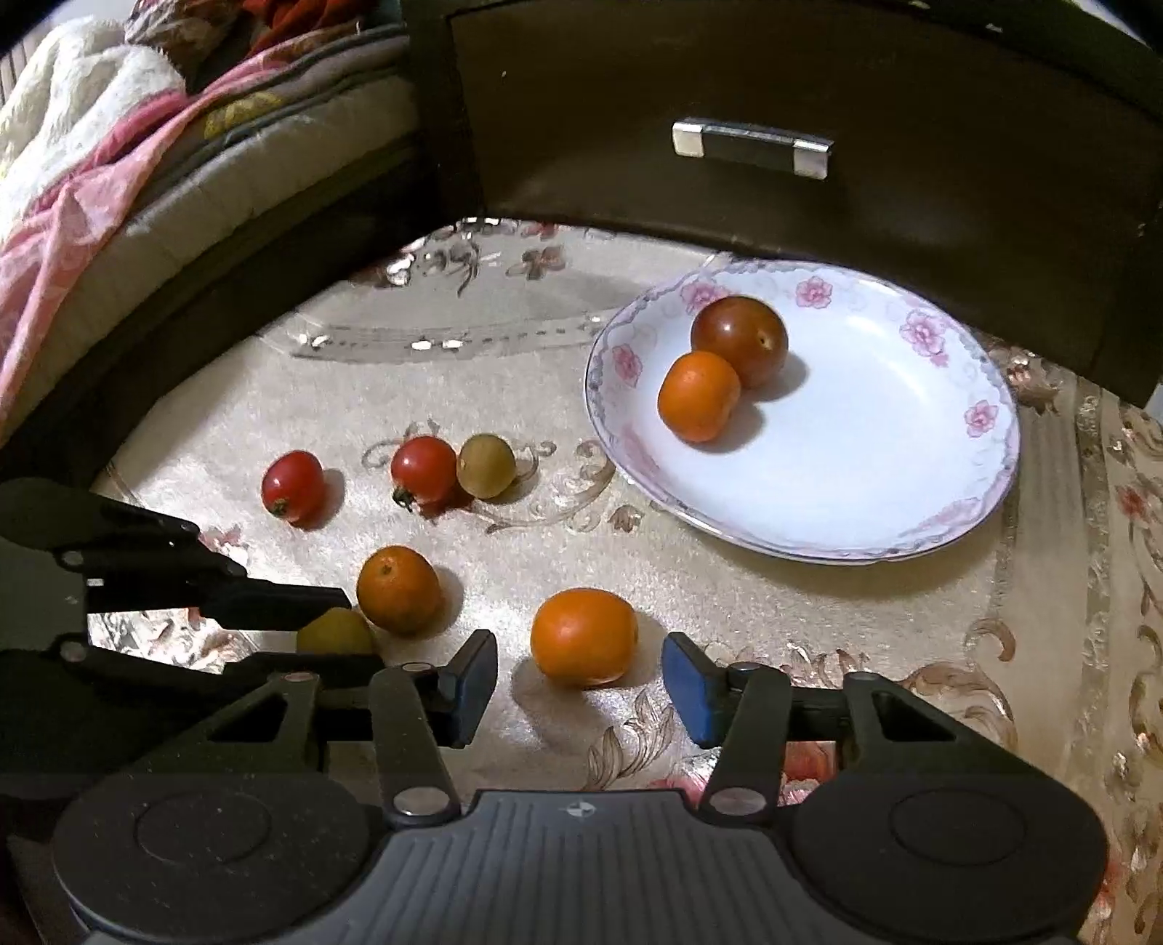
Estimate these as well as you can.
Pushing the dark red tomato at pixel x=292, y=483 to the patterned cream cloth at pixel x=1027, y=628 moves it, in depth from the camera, closer
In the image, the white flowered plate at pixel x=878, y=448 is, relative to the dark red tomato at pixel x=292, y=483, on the right.
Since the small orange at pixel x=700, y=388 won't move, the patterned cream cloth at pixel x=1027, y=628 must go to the left in the image to meet it.
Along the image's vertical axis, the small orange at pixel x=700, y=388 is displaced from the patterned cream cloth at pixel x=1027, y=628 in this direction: up.
